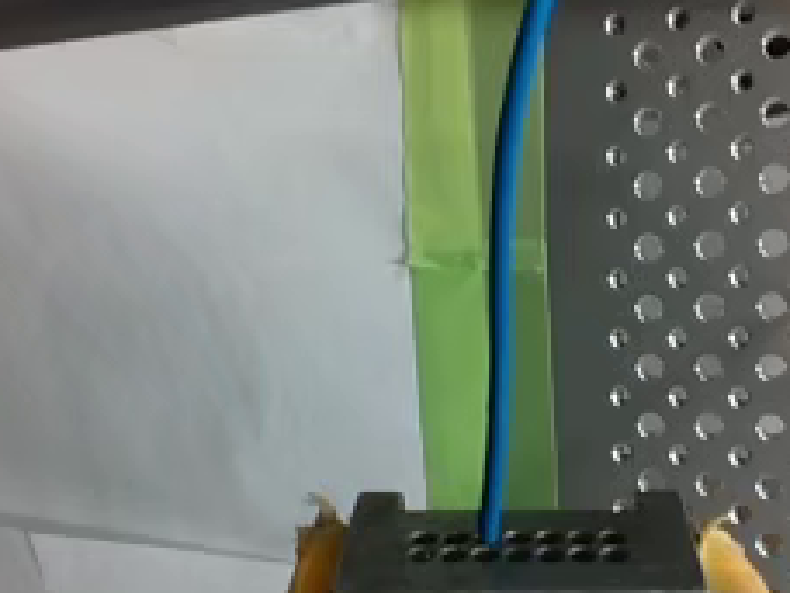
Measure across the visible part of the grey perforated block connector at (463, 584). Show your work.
True span ≈ 4.1 cm
Endpoints: (334, 584), (701, 584)
Span in the image = 701 - 334 = 367 px
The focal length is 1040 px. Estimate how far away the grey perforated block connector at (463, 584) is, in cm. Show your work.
Distance from the camera = focal length × true span / span in the image = 1040 × 4.1 / 367 = 11.6 cm
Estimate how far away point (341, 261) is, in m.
0.38
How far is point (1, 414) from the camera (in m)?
0.45
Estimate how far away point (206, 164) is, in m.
0.39
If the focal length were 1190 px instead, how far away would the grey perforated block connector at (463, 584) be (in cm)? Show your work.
Distance from the camera = focal length × true span / span in the image = 1190 × 4.1 / 367 = 13.3 cm
